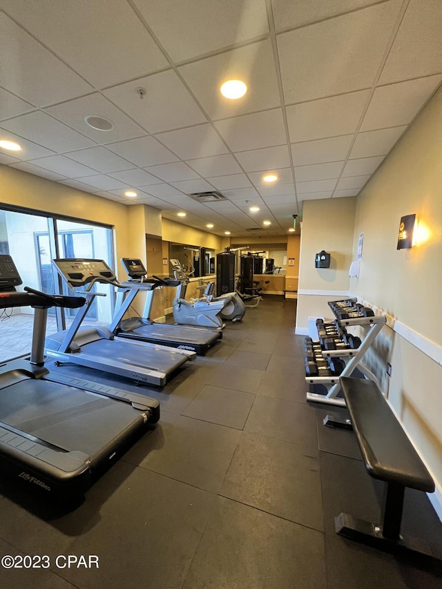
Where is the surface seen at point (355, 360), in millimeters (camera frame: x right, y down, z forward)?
(1344, 664, 2320)

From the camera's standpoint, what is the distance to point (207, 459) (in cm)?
174

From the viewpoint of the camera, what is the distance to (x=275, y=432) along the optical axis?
2033 mm

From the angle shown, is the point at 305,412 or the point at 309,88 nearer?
the point at 309,88

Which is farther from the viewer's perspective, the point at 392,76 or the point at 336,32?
the point at 392,76

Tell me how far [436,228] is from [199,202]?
4.12m

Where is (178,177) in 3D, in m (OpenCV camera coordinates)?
(-0.64, -1.75, 3.48)

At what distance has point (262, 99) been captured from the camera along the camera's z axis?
176cm

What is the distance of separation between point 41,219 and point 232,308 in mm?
4423

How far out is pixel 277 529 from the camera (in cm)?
129

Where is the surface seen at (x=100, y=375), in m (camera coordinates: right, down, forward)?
(-1.55, 1.04, 2.97)

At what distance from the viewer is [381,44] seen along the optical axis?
51.3 inches

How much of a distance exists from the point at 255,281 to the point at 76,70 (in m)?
9.81

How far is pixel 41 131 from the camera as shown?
2248 mm

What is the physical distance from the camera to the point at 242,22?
3.92 feet

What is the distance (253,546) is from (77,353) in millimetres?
2915

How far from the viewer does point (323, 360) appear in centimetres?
278

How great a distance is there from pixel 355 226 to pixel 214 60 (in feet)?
12.3

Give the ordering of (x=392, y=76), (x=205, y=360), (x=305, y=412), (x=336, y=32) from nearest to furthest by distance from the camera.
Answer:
1. (x=336, y=32)
2. (x=392, y=76)
3. (x=305, y=412)
4. (x=205, y=360)

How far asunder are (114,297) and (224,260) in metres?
3.73

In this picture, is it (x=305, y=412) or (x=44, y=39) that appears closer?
(x=44, y=39)

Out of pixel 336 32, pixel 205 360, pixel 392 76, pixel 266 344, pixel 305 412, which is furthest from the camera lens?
pixel 266 344

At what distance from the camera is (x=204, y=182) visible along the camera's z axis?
3.70 m
